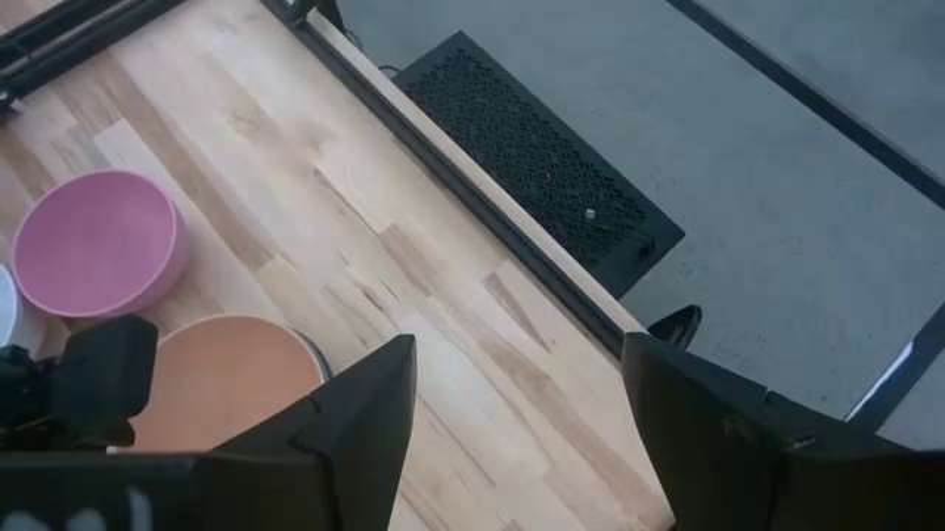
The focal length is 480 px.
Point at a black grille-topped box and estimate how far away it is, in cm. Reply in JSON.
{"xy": [609, 226], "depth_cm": 84.6}
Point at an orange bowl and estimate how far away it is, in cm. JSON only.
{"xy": [238, 368], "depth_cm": 46.7}
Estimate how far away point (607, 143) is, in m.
1.59
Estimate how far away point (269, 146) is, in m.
0.57
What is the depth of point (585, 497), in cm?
46.0
